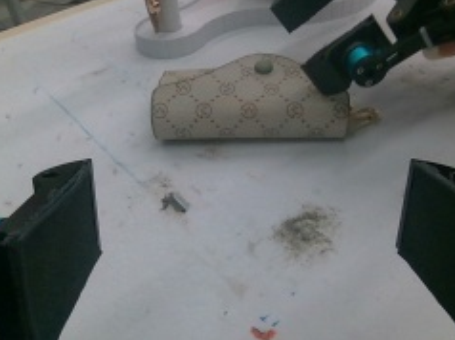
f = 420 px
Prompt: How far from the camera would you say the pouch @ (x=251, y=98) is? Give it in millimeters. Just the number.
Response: 225

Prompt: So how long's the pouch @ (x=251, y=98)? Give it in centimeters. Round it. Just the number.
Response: 11

